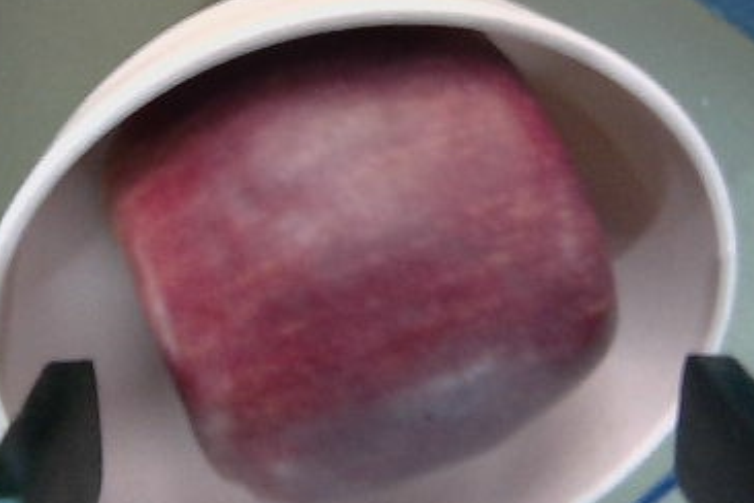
How far left/right, up/down and in/out from the fingertips is the apple @ column 361, row 236? Report lengths in centimetres.
=> left 0.4, up 3.0, back 1.5
Measure how far the bowl @ column 54, row 297 sits above or below the gripper's centerline in the wrist view. Report lengths in centimetres.
=> up 1.1
What's the approach-axis offset to the bowl @ column 54, row 297 from the fingertips? Report lengths in centimetres. Number only.
=> 1.1
Which way to the bowl @ column 54, row 297 from the tool tip, left or right?
=> left
